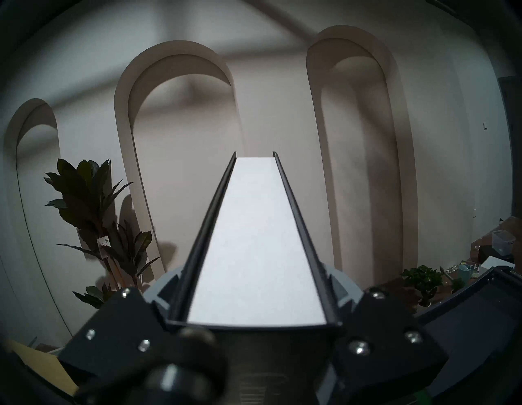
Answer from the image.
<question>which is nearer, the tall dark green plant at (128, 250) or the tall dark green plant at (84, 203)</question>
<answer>The tall dark green plant at (84, 203).</answer>
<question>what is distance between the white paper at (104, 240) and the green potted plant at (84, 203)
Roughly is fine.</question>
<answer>~0.27 m.</answer>
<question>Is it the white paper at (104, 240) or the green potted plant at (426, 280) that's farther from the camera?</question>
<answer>The green potted plant.</answer>
